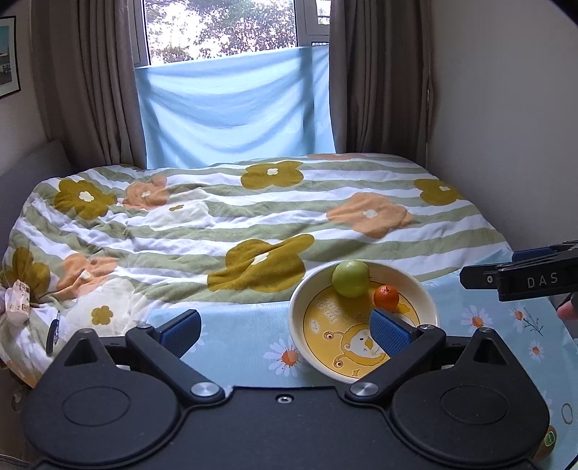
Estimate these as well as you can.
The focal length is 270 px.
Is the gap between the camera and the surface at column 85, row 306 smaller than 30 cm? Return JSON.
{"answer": false}
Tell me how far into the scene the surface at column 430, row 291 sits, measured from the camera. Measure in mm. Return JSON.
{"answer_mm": 387}
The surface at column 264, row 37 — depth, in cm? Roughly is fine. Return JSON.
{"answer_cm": 115}
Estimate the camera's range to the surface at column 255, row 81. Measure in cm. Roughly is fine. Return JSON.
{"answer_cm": 128}
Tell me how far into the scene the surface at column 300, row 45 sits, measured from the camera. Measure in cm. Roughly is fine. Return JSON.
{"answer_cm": 118}
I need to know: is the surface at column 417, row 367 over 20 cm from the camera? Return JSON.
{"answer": false}
